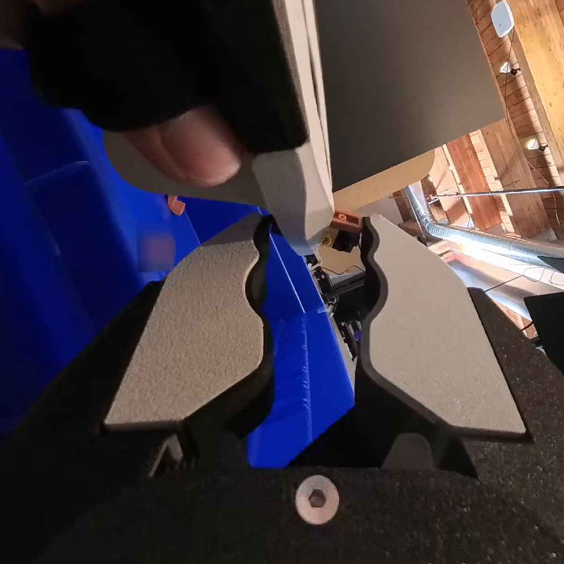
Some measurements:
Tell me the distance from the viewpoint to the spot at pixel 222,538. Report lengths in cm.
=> about 5.1 cm
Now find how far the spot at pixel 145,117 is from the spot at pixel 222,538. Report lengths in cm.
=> about 7.2 cm
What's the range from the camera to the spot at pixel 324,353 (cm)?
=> about 27.5 cm
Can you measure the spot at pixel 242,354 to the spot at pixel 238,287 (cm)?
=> about 2.1 cm
